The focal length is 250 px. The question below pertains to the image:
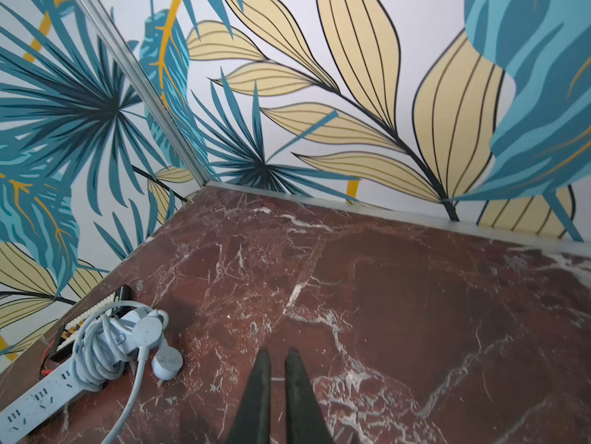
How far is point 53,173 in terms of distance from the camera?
515 mm

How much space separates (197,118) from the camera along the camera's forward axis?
586mm

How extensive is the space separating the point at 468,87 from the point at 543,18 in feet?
0.20

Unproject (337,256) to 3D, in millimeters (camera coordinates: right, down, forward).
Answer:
(58, 47, 368)

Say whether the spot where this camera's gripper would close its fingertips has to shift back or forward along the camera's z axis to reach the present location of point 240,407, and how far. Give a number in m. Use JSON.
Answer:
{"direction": "back", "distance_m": 0.028}

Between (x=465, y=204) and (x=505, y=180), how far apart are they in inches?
2.04

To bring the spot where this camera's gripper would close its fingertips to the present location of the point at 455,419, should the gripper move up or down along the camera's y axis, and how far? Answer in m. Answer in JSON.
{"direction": "down", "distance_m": 0.099}

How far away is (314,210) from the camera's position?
1.509 feet

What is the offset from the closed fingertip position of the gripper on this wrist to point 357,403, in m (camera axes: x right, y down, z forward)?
(0.064, 0.109, 0.145)

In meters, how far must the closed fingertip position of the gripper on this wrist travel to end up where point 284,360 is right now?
0.22

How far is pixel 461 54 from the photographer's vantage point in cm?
25.1

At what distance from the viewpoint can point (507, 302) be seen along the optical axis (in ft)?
0.85

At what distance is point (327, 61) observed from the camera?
326 millimetres

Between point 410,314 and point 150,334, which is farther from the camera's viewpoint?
point 150,334

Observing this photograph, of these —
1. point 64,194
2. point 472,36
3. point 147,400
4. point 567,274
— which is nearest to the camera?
point 472,36

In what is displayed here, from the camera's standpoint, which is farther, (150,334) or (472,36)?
(150,334)

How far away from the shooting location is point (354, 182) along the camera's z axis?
16.92 inches

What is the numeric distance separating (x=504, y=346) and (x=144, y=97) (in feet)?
2.64

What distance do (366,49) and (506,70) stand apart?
0.13 metres

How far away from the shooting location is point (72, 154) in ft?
1.75

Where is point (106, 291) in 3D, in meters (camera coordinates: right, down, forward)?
(-0.416, 0.140, 0.514)

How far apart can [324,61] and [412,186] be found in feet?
0.66

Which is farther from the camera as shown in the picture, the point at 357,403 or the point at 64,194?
the point at 64,194

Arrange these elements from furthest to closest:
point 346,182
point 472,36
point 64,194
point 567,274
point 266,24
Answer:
point 64,194 → point 346,182 → point 266,24 → point 567,274 → point 472,36

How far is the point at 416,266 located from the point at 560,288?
0.12m

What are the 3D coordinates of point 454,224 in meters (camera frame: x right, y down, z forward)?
(0.215, 0.002, 0.359)

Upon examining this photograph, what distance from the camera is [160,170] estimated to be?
27.18 inches
